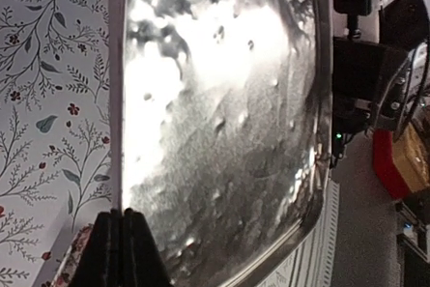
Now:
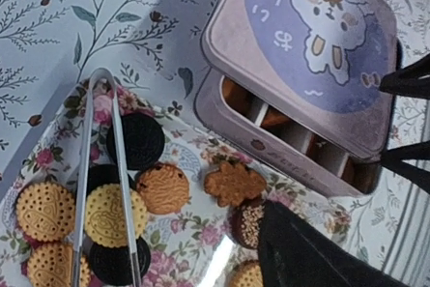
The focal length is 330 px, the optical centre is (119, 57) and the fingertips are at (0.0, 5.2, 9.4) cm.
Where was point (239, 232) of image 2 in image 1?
out of view
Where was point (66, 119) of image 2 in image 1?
[70, 254]
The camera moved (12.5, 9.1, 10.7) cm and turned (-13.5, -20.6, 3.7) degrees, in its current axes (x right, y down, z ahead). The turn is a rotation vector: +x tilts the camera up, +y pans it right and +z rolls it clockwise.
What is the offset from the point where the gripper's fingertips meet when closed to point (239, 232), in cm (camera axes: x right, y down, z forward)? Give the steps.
In image 1: out of view, so can't triangulate
Depth ≈ 22.7 cm
Right of the camera ≈ 9.6 cm
Down from the camera ≈ 14.0 cm
Offset = (right, down, depth) - fingertips = (9.6, 14.0, 22.7) - (0.0, 5.2, 9.4) = (9.6, 8.8, 13.3) cm
Would the fingertips close on that exact spot? no
